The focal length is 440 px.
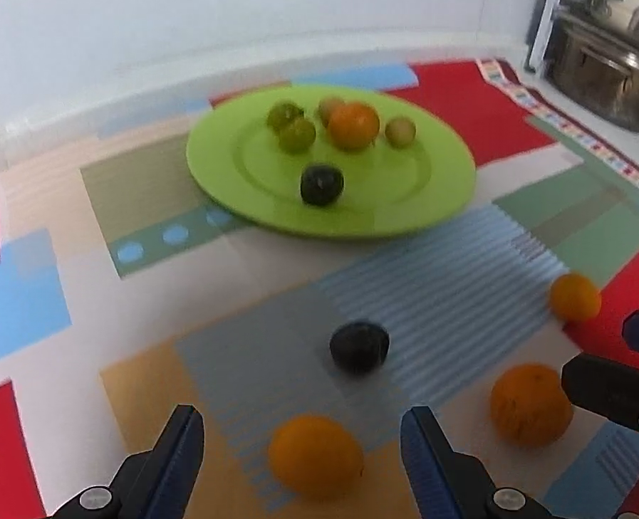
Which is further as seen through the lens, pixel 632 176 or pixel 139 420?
pixel 632 176

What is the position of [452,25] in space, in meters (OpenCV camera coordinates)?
(0.175, -0.311, 0.498)

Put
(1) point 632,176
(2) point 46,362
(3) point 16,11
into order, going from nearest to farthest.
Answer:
(2) point 46,362
(3) point 16,11
(1) point 632,176

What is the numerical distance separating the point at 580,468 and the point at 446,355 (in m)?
0.096

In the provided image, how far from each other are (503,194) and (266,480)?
283 millimetres

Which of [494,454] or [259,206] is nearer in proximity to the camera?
[494,454]

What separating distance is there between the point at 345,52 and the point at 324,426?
0.390 m

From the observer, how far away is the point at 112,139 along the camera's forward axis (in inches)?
12.87

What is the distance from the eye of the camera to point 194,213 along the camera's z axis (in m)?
0.282

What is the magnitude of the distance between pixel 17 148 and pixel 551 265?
422 millimetres

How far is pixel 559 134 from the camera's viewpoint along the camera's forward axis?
1.459ft

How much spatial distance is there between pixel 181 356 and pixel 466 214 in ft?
0.721

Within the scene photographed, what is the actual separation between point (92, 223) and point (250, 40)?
230 mm

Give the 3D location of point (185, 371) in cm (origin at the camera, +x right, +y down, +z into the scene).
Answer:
(-6.5, 5.4, 20.1)

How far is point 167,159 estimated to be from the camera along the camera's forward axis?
12.78 inches

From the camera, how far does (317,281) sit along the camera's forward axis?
248 mm

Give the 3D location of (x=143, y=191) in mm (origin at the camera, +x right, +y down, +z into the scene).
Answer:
(-126, -51, 297)

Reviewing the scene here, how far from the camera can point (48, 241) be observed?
25.7cm

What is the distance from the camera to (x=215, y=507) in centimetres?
15.6

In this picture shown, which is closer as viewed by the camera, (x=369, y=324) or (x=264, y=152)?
(x=369, y=324)

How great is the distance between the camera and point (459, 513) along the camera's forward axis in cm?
6.9

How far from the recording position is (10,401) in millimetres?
175

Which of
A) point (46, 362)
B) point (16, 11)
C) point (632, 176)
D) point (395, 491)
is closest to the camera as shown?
point (395, 491)
